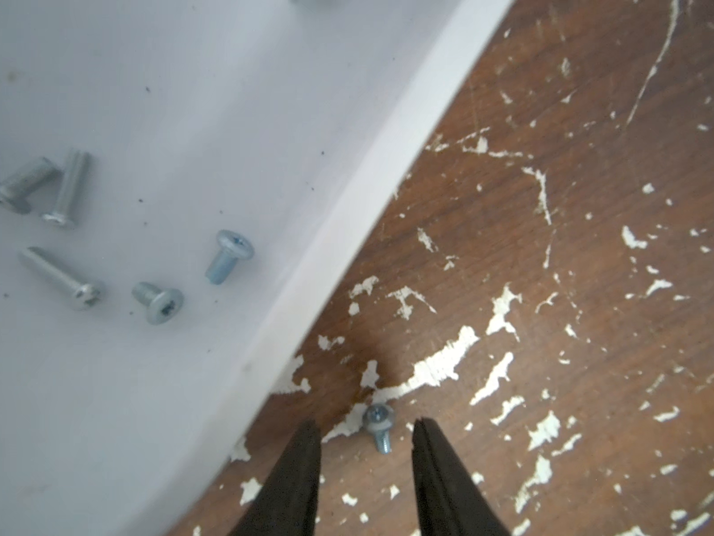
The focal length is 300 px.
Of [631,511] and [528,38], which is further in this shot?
[631,511]

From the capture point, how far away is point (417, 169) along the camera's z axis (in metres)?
0.104

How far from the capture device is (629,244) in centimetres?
11.5

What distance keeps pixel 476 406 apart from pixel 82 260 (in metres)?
0.143

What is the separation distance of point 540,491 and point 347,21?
179 millimetres

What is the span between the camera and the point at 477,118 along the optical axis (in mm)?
104

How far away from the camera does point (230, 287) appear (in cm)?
9.9

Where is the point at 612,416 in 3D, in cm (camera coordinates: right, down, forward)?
(10.5, 5.7, 12.2)

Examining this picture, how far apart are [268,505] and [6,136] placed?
12.0 centimetres

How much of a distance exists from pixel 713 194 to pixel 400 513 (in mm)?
171

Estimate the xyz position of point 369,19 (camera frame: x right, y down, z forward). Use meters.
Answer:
(0.004, -0.074, 0.094)

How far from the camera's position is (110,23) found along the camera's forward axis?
0.292ft

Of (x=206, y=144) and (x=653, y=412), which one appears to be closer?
(x=206, y=144)

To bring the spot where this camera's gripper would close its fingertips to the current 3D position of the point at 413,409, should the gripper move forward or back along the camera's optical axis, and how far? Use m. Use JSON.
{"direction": "forward", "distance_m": 0.018}

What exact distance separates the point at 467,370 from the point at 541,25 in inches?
4.68

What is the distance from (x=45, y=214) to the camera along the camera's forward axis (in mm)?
91

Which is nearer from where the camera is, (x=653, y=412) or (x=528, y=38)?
(x=528, y=38)

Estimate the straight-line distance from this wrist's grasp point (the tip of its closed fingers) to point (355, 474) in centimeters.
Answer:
3.0

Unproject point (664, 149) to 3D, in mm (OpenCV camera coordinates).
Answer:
(118, -43, 112)

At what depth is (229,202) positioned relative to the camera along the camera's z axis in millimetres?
97

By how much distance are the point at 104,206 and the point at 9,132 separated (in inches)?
1.22

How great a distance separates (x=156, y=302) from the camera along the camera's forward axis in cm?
9.4

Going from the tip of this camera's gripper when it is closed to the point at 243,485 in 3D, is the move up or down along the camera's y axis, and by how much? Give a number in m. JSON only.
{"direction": "down", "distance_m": 0.024}

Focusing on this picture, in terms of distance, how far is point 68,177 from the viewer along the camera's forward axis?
0.091 m

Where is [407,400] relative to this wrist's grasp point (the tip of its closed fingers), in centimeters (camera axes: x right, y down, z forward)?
(1.7, -0.3, 1.7)
